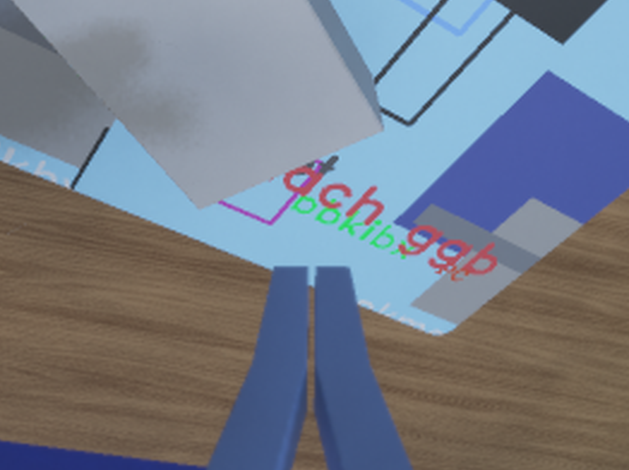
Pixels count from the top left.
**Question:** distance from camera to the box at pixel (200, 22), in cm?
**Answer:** 18.3 cm

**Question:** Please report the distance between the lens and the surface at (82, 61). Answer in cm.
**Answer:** 19.1 cm

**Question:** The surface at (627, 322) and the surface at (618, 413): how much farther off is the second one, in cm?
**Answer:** 6.3 cm

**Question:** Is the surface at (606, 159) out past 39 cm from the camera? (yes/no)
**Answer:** no

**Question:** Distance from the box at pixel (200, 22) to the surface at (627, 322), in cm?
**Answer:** 27.1 cm

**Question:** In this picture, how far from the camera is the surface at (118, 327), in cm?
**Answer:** 33.6 cm

